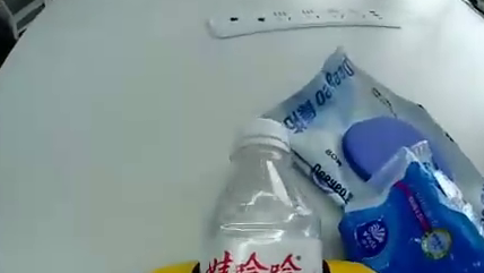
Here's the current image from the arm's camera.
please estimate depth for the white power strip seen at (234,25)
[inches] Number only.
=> 9.7
